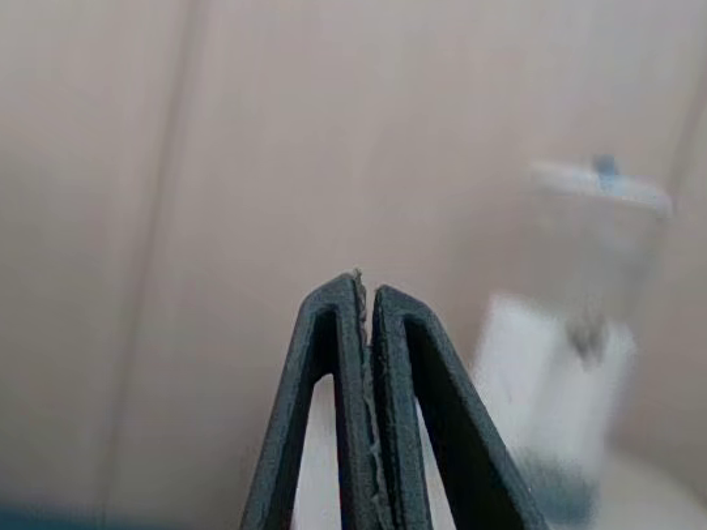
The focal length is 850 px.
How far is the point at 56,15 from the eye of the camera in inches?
49.83

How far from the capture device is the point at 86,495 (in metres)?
1.458

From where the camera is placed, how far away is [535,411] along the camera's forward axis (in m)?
1.193

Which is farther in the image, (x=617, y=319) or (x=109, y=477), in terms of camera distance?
(x=109, y=477)

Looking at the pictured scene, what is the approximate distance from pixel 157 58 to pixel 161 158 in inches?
5.91

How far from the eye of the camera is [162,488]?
1.476 meters

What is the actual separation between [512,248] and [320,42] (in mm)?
458

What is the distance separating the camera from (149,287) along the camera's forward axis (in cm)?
138.5

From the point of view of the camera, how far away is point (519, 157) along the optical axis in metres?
1.426

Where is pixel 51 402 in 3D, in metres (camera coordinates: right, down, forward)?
(-0.514, 0.234, 1.406)

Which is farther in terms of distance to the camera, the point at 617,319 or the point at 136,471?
the point at 136,471

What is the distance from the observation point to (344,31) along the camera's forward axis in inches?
52.85

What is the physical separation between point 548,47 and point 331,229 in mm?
438

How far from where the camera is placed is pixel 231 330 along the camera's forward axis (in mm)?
1424

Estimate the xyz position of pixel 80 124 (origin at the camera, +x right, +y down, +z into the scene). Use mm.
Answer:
(-420, -216, 1306)

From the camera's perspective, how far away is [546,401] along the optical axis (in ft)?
3.875

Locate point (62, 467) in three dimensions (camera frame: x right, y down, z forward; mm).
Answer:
(-511, 355, 1439)

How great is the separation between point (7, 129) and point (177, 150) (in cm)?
25.9

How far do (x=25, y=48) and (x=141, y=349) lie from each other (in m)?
0.502

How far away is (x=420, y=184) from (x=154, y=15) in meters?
0.487
